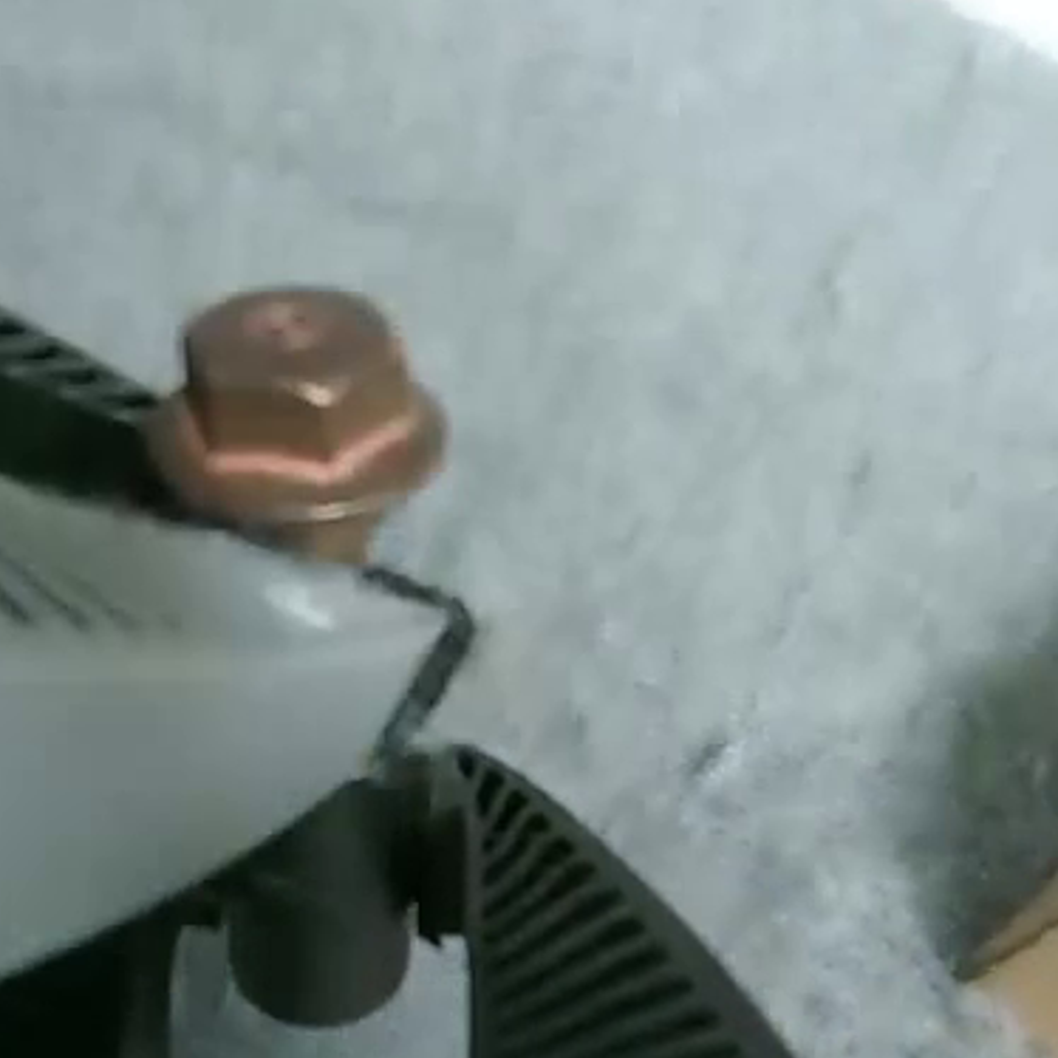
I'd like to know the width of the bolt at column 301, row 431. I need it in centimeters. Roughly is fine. That'd be about 2 centimeters.
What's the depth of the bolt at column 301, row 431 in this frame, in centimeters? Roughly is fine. About 9 centimeters from the camera.
